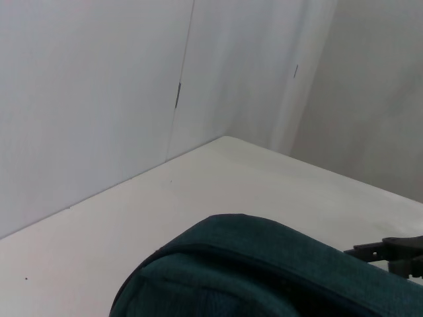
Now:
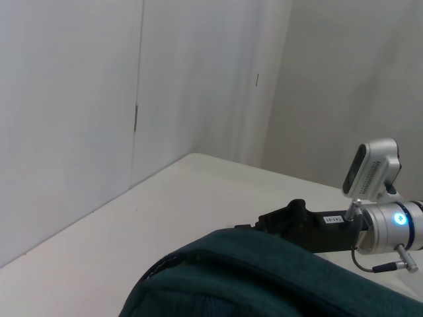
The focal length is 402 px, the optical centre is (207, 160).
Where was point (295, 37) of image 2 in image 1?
[338, 32]
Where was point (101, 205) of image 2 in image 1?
[138, 173]
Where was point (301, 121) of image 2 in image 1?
[335, 117]
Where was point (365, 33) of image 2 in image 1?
[410, 34]
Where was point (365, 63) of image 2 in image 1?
[407, 64]
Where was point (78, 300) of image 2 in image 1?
[114, 252]
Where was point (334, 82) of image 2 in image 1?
[373, 80]
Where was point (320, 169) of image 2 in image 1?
[349, 167]
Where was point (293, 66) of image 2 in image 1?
[332, 61]
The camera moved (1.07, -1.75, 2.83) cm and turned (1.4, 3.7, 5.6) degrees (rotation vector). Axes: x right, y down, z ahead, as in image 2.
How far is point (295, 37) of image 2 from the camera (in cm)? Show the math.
Match in image 1: (338, 32)
Lens distortion: small
Without the rotation = (338, 32) rotated by (-1.4, -3.7, -5.6) degrees = (297, 34)
Shift in y = 34 - 37 = -3 px, too small to triangulate
Estimated depth ~ 141.3 cm
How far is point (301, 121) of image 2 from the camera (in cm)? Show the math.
Match in image 1: (335, 117)
Lens distortion: small
Without the rotation = (335, 117) rotated by (-1.4, -3.7, -5.6) degrees = (302, 117)
Shift in y = 117 - 121 = -4 px, too small to triangulate
Estimated depth ~ 147.5 cm
